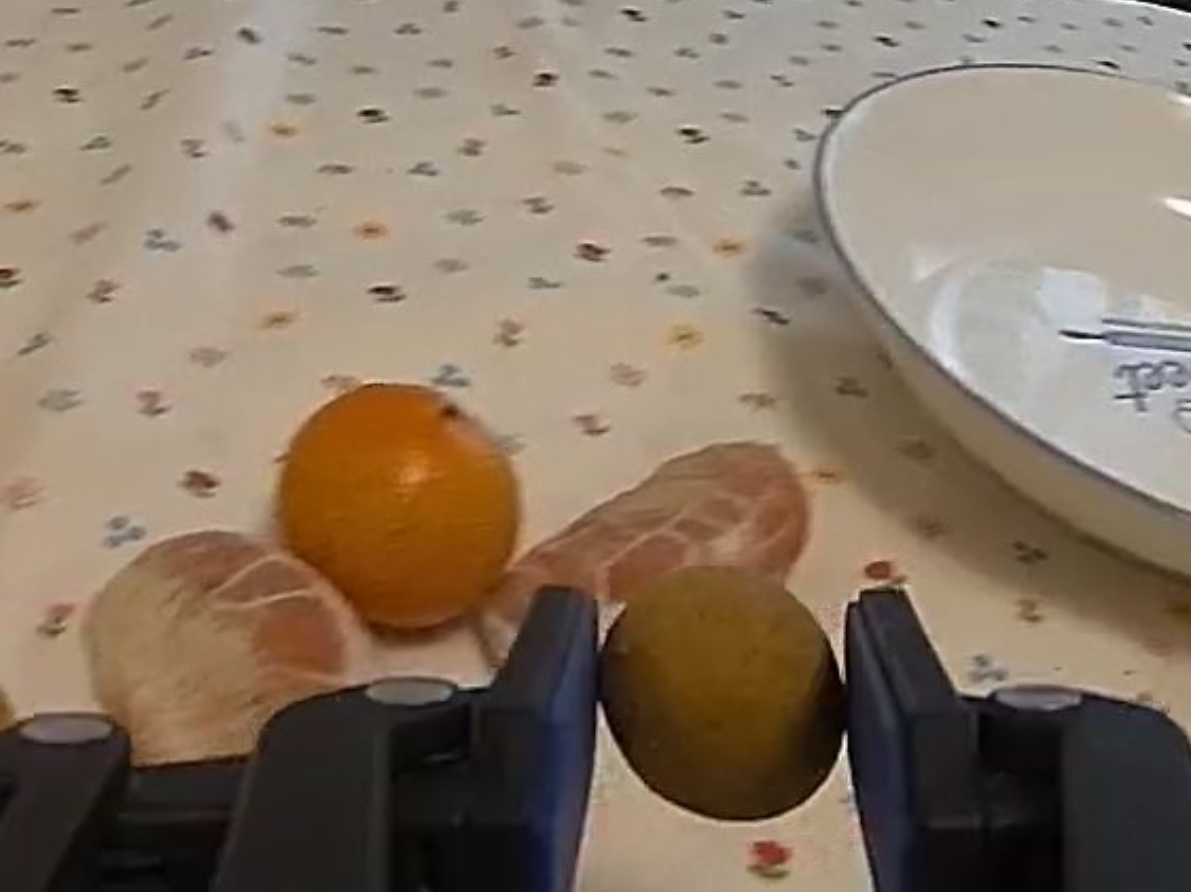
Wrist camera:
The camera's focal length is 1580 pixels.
Prompt: how far away is the yellow-brown round fruit near (717, 657) from the camera in this shot
Response: Approximately 133 millimetres.

Prompt: How far do you reckon the yellow-brown round fruit near (717, 657) is from the orange fruit near (399, 496)?
Response: Approximately 129 millimetres.

Prompt: Let me know whether the orange fruit near (399, 496) exceeds 20 millimetres in width.
Response: Yes.

